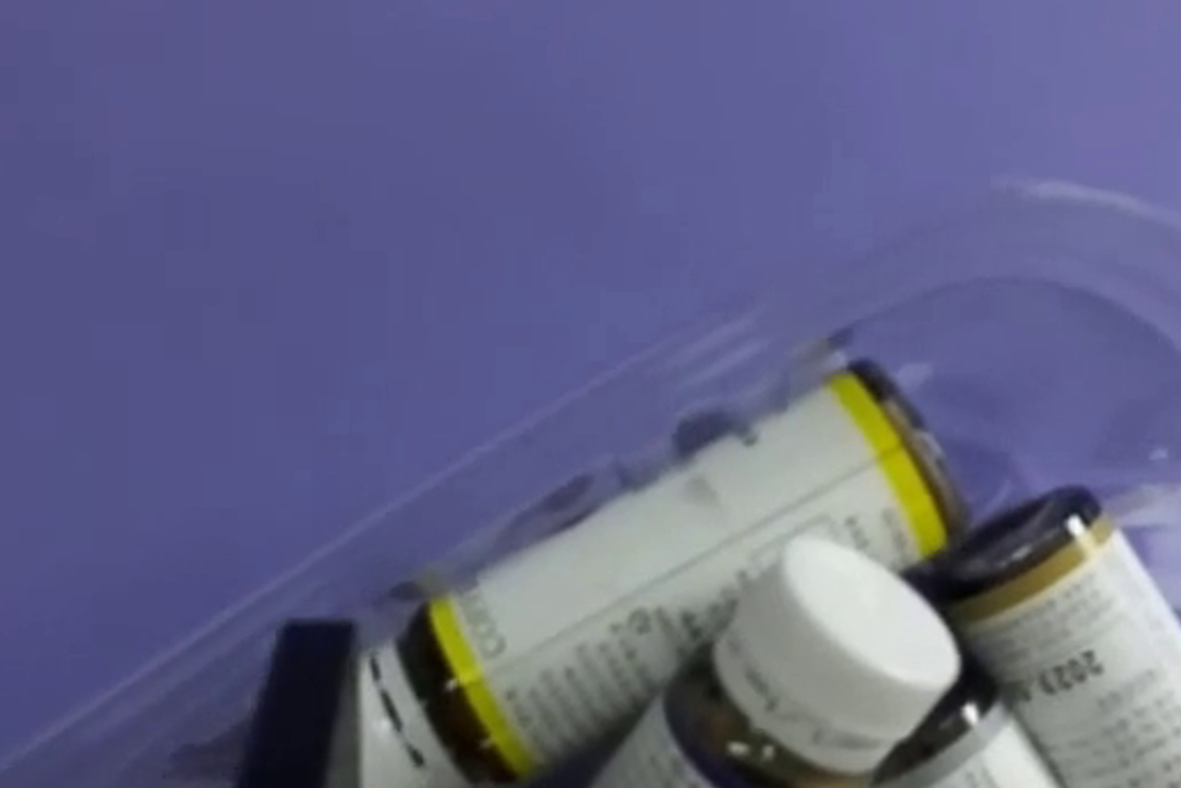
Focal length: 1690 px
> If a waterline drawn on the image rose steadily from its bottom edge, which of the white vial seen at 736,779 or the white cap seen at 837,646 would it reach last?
the white cap
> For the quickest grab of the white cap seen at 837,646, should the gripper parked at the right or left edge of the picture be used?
right
